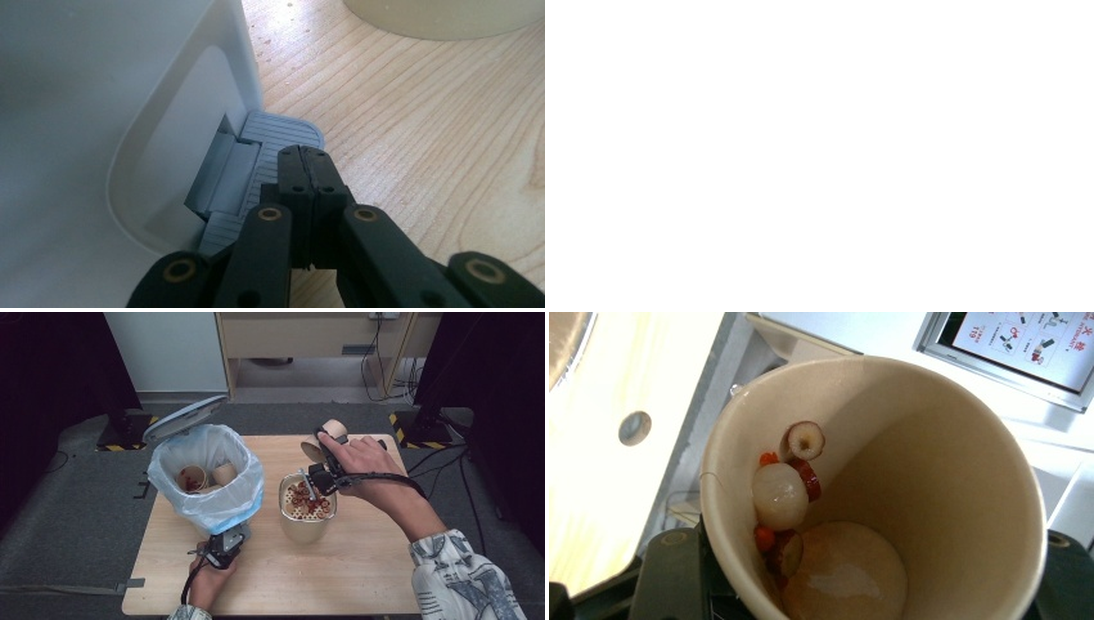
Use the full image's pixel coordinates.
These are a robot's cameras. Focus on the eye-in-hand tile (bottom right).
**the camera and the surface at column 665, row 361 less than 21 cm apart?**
no

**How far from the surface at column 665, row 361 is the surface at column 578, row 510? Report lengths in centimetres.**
21.0 cm

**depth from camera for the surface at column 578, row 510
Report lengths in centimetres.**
33.2 cm

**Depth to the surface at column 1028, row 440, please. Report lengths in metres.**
1.455 m

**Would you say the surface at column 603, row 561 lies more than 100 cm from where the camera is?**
no

